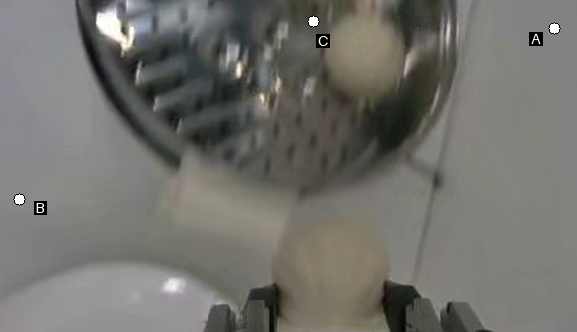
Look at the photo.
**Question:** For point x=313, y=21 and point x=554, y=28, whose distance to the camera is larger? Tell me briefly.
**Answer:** Of point x=313, y=21 and point x=554, y=28, the more remote from the camera is point x=554, y=28.

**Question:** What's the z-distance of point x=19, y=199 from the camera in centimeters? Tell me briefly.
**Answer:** The estimated depth of point x=19, y=199 from the camera is 41.7 cm.

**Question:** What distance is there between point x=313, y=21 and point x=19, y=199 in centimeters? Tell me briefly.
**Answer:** Point x=313, y=21 and point x=19, y=199 sit about 32.7 cm from each other.

